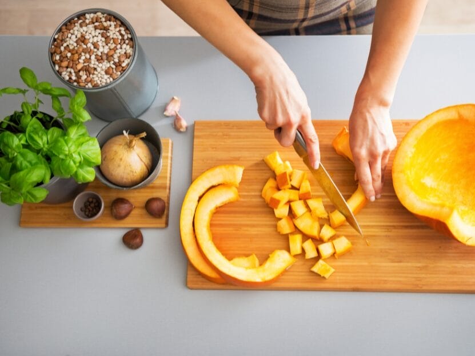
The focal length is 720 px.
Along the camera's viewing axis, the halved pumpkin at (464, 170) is 112 centimeters out.
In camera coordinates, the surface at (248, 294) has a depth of 108 centimeters.
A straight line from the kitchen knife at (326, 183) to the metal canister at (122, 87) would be 33 centimeters long.
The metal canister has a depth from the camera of 105 centimeters.
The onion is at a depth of 104 centimeters.
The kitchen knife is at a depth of 107 centimeters.
